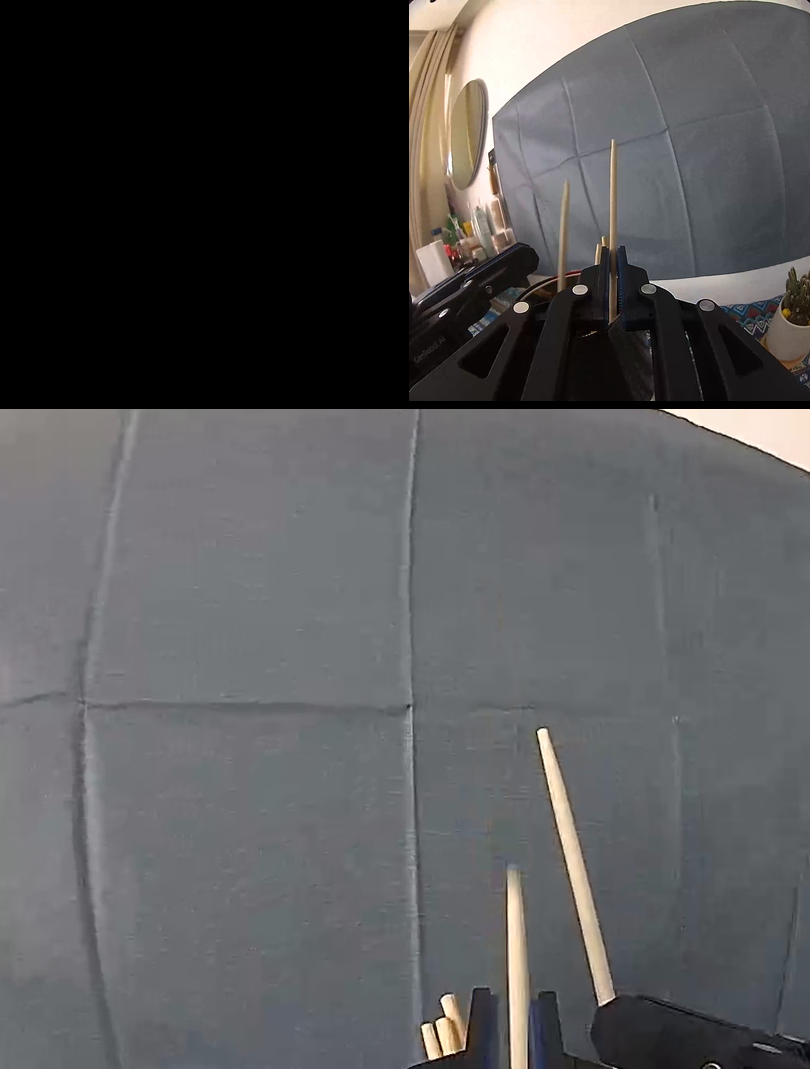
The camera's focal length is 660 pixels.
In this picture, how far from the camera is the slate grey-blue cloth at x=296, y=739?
39.6 cm
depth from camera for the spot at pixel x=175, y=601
38.6 cm
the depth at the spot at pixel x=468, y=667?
43.4 cm
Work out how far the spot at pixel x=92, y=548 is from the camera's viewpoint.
37.5 cm
